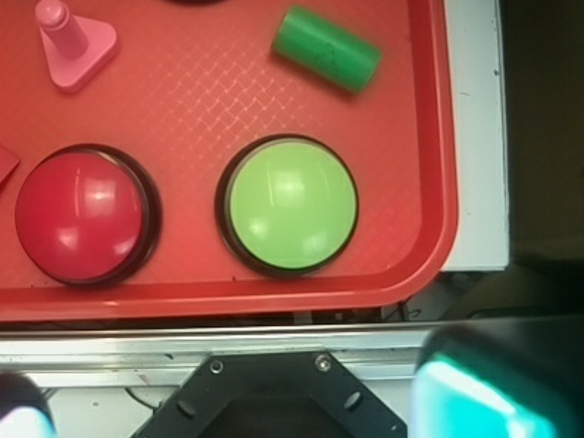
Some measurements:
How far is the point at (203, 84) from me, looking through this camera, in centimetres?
~30.2 cm

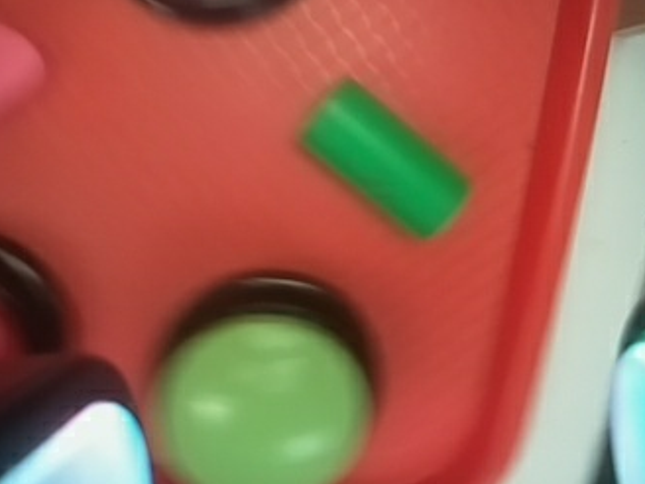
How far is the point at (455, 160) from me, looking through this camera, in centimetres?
~25.1 cm

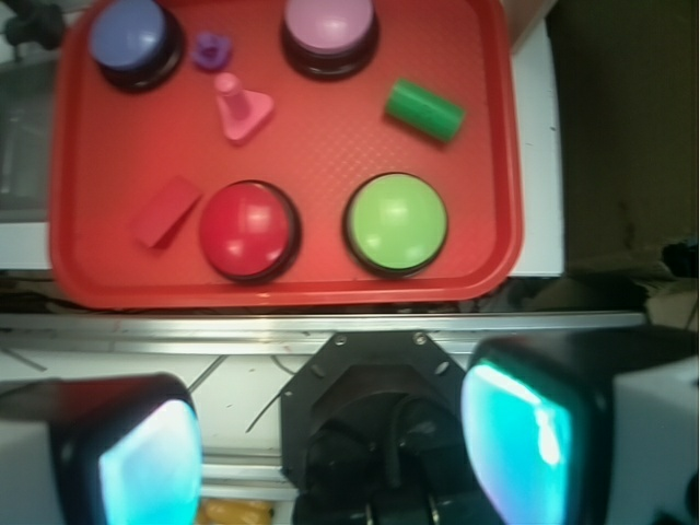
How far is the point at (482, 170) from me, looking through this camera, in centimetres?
~30.4 cm

